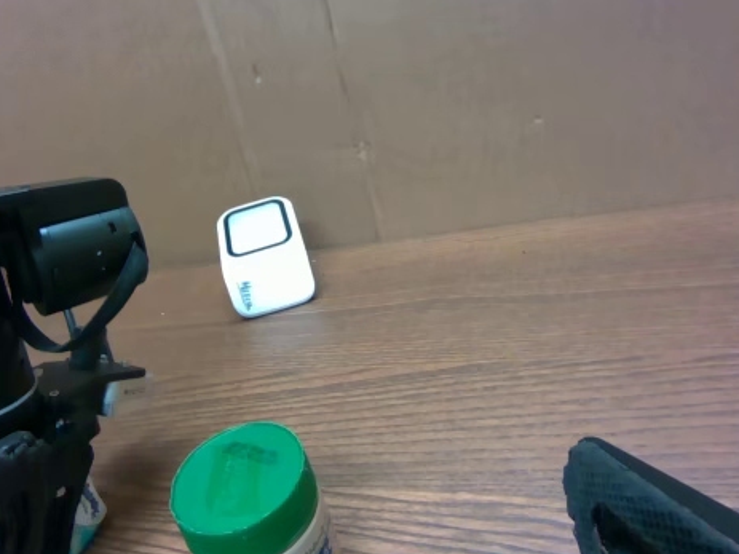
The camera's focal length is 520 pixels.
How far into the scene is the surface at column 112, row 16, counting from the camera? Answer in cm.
58.1
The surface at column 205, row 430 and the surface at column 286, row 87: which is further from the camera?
surface at column 286, row 87
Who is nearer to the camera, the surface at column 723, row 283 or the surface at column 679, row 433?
surface at column 679, row 433
